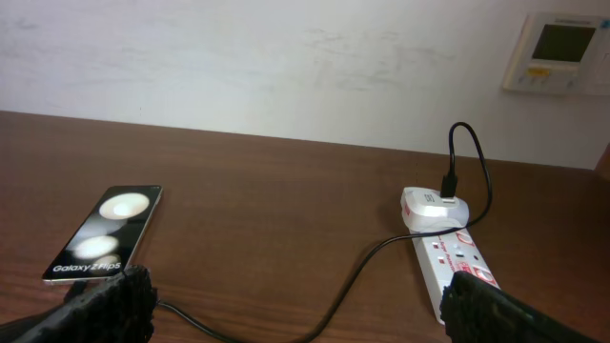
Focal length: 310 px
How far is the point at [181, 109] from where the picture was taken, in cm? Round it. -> ~62 cm
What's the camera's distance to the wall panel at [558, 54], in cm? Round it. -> ~51 cm
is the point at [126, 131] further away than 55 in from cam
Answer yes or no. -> No
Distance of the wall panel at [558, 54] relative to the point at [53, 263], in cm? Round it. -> ~76 cm
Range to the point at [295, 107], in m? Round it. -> ~0.60 m
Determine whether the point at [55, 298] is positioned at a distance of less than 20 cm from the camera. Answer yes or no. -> No
